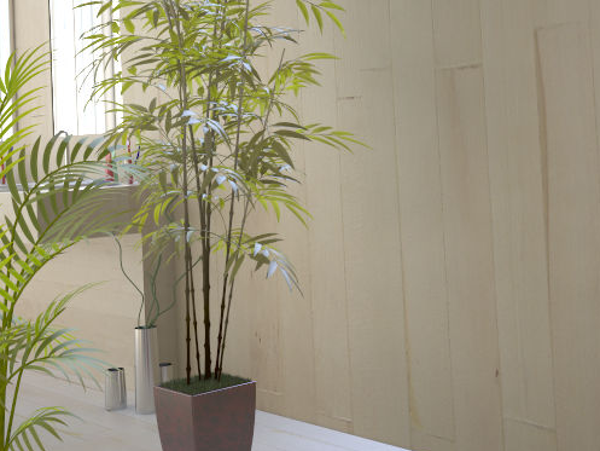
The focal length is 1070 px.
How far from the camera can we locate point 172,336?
13.7ft

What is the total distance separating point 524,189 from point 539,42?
0.38m

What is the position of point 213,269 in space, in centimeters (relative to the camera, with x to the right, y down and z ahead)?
(-31, 15, 397)

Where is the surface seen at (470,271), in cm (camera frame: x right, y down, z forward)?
(47, 13, 294)

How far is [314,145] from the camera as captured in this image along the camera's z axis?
344 centimetres

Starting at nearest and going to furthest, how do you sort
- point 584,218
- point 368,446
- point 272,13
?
point 584,218
point 368,446
point 272,13

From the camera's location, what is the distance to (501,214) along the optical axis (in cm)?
282

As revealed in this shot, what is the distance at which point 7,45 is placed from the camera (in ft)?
17.1

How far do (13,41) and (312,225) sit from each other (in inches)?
94.5

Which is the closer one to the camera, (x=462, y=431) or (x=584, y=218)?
(x=584, y=218)

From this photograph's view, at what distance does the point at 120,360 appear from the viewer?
14.1 feet

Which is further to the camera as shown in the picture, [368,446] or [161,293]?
[161,293]

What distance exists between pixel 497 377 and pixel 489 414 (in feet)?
0.35

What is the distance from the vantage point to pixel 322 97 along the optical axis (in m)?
3.38

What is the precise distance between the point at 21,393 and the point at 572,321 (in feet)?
8.02

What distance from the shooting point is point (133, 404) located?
4.03 m

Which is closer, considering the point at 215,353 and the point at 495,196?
the point at 495,196

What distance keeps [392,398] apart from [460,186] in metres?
0.70

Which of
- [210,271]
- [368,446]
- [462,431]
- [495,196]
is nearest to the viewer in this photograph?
[495,196]

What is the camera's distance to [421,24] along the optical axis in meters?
2.99

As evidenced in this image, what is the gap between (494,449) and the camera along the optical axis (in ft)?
9.62

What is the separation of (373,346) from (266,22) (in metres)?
1.14

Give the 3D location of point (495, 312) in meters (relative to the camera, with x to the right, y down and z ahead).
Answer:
(0.52, 0.23, 2.88)
